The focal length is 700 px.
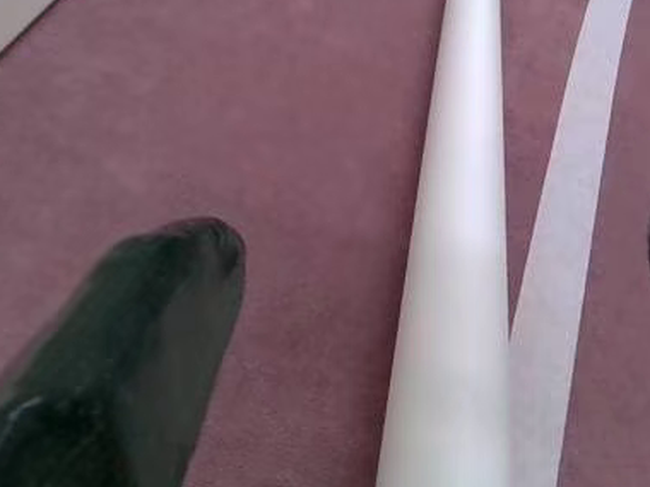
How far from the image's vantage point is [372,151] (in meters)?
0.263

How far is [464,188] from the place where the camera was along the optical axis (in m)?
0.209

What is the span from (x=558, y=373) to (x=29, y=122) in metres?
0.208

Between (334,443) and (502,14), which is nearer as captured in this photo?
(334,443)

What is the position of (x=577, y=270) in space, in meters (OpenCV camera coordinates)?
(0.093, 0.010, 0.249)

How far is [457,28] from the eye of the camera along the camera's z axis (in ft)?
0.906

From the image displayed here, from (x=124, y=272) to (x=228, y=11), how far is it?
0.253 m

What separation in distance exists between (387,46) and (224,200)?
4.33 inches

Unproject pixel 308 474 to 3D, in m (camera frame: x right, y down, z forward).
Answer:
(-0.004, 0.064, 0.199)

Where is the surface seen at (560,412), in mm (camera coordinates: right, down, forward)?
(76, 54, 220)

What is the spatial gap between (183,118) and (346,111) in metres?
0.063

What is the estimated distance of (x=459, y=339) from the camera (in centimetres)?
17.8

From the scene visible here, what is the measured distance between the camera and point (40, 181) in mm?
248

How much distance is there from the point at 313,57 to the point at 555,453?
18.2 centimetres

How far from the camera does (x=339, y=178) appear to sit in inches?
10.02

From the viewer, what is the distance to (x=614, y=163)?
272 mm

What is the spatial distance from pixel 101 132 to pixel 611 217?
0.196 meters

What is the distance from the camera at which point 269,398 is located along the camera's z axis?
0.692ft

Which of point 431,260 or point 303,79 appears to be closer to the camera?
point 431,260

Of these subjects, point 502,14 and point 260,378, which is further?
point 502,14

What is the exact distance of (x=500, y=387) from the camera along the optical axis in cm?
17.5
